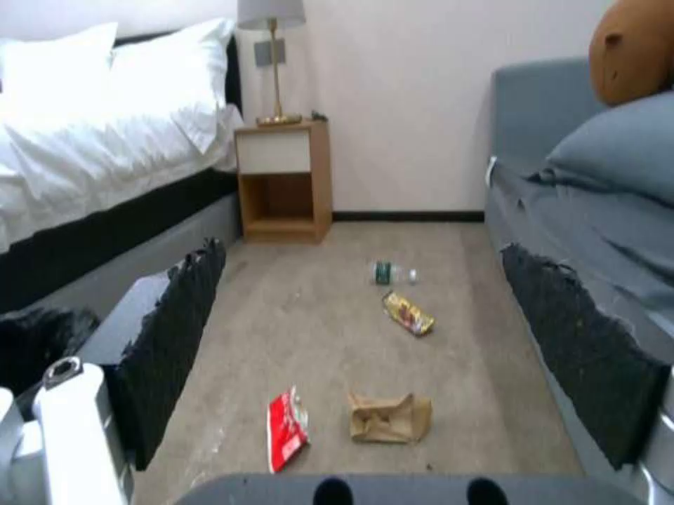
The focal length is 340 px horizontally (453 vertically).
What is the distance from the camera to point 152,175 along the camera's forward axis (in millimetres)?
1182

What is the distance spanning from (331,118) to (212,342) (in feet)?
3.81

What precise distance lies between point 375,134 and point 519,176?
87.7 cm

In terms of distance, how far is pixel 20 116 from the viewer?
2.639 feet

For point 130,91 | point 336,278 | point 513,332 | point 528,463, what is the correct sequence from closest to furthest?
point 528,463 < point 513,332 < point 336,278 < point 130,91

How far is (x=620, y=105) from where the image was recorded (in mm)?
890

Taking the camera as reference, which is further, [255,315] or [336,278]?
[336,278]

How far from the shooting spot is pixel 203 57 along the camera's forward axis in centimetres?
171.0

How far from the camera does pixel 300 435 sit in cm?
68.2

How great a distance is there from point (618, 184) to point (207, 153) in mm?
1399

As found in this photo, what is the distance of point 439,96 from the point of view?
1.70m

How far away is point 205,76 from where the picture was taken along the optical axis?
5.532 feet

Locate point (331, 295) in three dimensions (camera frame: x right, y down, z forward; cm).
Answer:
(-2.2, 11.5, 124.5)

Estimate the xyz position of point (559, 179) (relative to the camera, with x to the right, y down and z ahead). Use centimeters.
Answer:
(60.5, -15.3, 92.5)

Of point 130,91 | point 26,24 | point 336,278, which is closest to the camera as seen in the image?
point 336,278

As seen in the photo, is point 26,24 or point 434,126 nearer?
point 434,126

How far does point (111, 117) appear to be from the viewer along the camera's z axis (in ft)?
3.46

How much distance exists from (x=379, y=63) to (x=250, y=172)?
771 mm

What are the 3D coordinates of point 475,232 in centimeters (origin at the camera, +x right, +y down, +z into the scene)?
(67.8, -7.8, 167.0)

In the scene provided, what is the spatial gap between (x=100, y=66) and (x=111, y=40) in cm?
18.2

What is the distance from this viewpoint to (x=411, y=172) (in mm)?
1813

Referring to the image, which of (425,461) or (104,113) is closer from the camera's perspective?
(425,461)

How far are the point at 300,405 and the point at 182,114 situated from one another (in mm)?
1017
